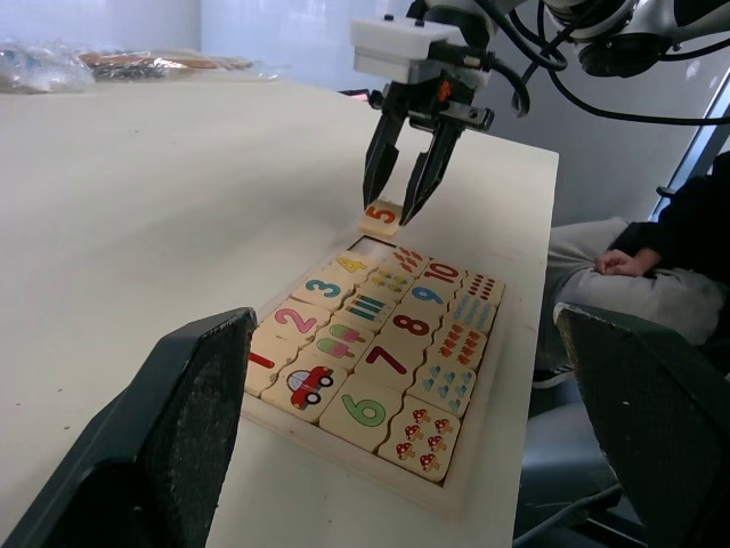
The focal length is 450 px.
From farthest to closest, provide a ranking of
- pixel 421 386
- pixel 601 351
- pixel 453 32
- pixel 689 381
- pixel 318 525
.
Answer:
pixel 453 32 → pixel 421 386 → pixel 318 525 → pixel 601 351 → pixel 689 381

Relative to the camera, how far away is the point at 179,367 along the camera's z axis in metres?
0.067

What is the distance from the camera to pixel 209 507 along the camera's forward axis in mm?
75

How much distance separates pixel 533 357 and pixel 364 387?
0.114m

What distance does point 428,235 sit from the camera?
14.94 inches

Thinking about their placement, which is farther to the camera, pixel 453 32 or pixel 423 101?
pixel 423 101

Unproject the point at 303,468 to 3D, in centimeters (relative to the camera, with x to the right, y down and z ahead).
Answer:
(-2.4, 7.5, 17.3)

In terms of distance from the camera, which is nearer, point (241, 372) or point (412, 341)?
point (241, 372)

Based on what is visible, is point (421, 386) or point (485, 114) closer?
point (421, 386)

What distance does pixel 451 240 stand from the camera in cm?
38.1

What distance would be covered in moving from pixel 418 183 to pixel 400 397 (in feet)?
0.609

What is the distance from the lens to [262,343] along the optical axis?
0.225 metres

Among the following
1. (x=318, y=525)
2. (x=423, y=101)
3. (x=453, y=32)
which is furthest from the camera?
(x=423, y=101)

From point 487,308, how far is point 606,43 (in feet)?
0.874

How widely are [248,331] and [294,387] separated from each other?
0.111 metres

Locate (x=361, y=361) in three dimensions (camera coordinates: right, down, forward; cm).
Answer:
(-0.3, 4.5, 22.7)

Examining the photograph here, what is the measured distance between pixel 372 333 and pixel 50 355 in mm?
151

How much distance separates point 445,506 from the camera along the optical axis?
0.560 ft

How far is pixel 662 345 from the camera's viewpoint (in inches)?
2.89

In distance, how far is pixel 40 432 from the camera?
163mm

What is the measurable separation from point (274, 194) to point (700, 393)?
0.363 metres

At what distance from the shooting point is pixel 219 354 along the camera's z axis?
8.1 cm

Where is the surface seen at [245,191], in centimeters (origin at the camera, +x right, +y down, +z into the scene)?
(-10.5, -7.0, 38.8)
